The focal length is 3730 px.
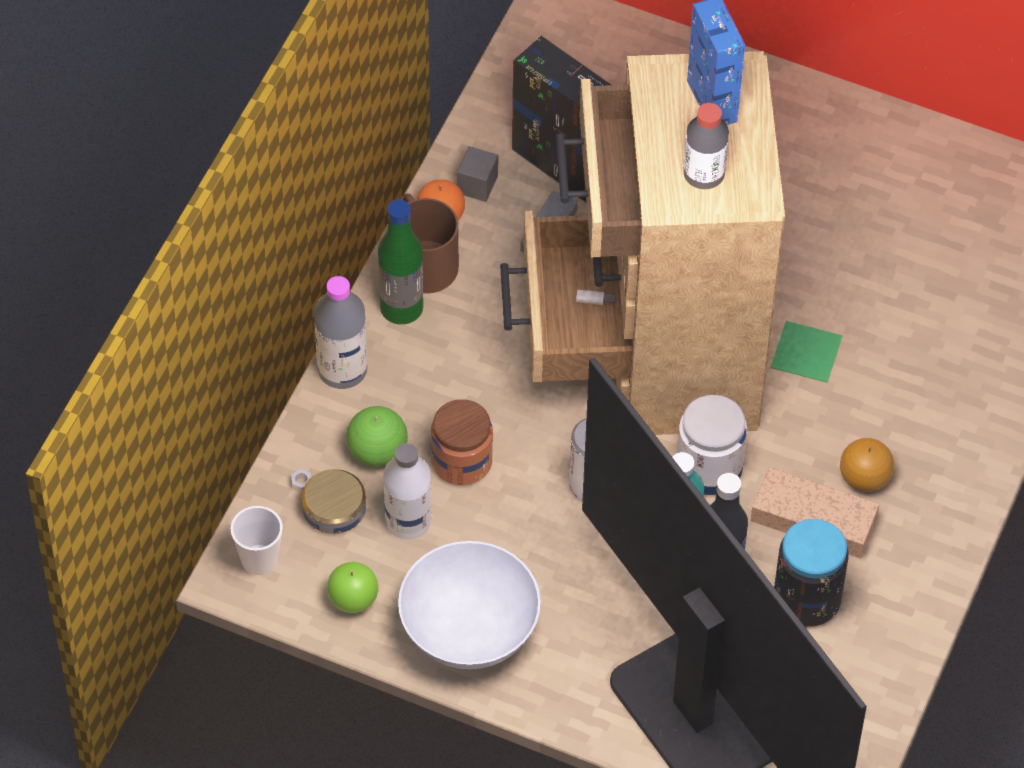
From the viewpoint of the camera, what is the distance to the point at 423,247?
205.02 inches

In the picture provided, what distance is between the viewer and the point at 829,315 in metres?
5.156

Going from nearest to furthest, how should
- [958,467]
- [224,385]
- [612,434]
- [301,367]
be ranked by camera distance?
[612,434], [958,467], [224,385], [301,367]

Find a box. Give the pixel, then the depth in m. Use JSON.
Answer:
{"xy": [813, 502], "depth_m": 4.946}

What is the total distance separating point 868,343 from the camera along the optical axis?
5131 millimetres

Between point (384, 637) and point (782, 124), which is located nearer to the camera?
point (384, 637)

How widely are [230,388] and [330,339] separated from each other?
1.531 ft

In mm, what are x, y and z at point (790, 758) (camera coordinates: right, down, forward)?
(343, 462, 4596)

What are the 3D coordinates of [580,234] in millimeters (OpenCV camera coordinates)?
(93, -203, 5055)

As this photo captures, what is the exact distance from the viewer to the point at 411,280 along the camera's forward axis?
505.9 centimetres

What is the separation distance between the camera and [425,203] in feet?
16.862

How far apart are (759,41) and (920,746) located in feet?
3.488

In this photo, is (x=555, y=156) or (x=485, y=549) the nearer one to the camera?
(x=485, y=549)

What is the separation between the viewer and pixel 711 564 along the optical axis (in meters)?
4.520

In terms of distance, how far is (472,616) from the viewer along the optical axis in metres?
4.883

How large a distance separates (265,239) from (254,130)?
0.265 metres

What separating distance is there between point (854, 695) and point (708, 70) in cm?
83.9

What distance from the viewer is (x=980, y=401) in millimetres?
5080
